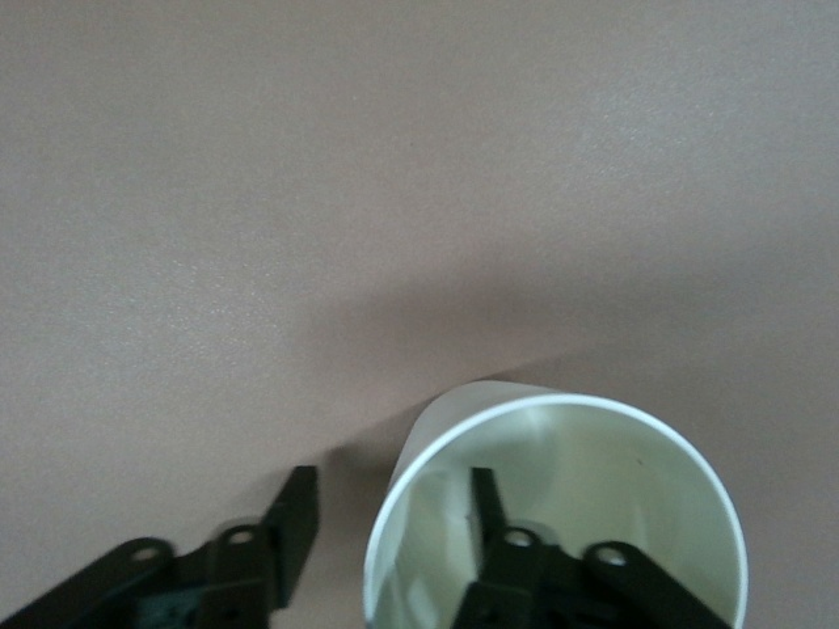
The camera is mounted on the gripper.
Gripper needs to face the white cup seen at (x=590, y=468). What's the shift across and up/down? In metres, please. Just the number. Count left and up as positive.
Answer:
-0.066, +0.012
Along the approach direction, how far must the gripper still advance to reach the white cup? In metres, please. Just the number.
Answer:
0.007
